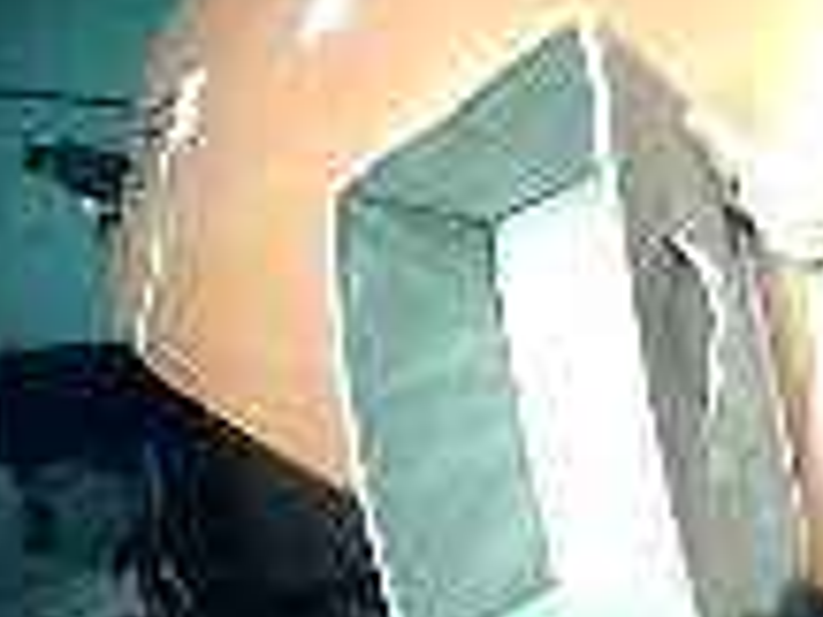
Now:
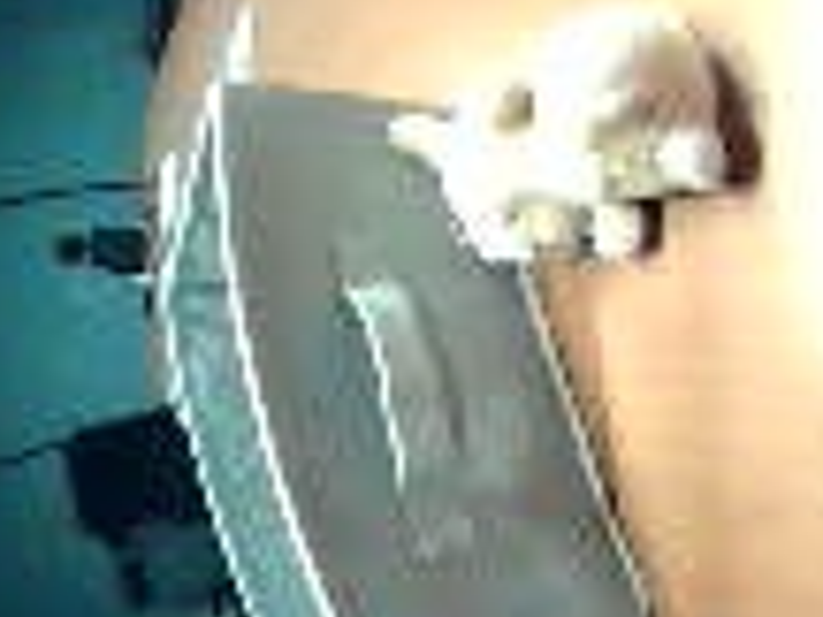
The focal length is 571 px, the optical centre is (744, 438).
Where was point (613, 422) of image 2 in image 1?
[809, 401]
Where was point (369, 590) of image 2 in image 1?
[689, 497]
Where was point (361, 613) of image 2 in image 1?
[686, 515]
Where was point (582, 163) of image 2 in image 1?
out of view
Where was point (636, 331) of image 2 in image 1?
out of view
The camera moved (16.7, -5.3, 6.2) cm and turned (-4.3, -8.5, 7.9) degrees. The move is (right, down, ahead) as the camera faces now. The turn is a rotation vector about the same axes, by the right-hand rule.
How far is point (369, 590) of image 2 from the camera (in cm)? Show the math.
In image 1: (689, 497)
Lens distortion: too large to triangulate
Depth: about 20.0 cm
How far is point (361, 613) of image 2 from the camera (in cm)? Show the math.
In image 1: (686, 515)
Lens distortion: too large to triangulate
Depth: about 19.5 cm
